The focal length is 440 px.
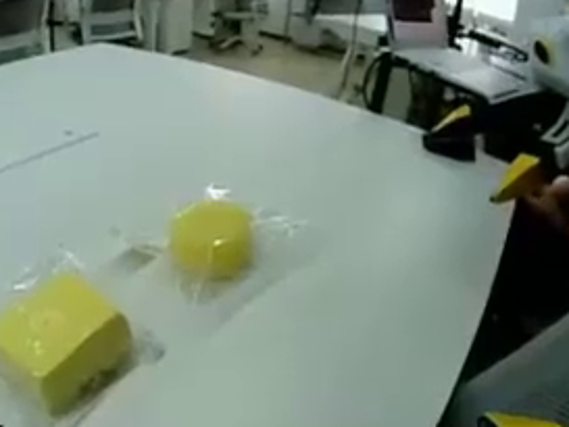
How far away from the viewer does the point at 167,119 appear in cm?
68.3

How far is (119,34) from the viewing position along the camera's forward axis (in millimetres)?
2941

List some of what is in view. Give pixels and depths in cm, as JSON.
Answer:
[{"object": "white table", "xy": [255, 140], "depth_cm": 65.0}, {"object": "round block", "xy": [211, 238], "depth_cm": 37.2}, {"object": "square block", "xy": [55, 338], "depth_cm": 24.9}]

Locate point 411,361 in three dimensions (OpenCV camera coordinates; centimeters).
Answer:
(10.4, 11.7, 33.1)

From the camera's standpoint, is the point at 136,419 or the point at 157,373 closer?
the point at 136,419

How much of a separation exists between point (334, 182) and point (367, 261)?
0.523ft

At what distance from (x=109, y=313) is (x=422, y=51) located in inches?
35.47

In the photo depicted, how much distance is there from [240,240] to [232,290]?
44 mm

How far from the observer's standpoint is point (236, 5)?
4.446 meters

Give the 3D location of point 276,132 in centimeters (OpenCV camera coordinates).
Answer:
(-1.2, -12.7, 68.3)

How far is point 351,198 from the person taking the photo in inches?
21.08

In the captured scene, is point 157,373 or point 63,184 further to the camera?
point 63,184

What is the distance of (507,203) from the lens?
59.1 centimetres

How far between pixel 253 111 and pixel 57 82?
17.17 inches

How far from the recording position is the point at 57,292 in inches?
11.19

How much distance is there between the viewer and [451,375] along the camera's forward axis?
320mm

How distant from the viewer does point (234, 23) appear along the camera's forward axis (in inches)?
173.32

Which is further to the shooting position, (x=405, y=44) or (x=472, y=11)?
(x=472, y=11)
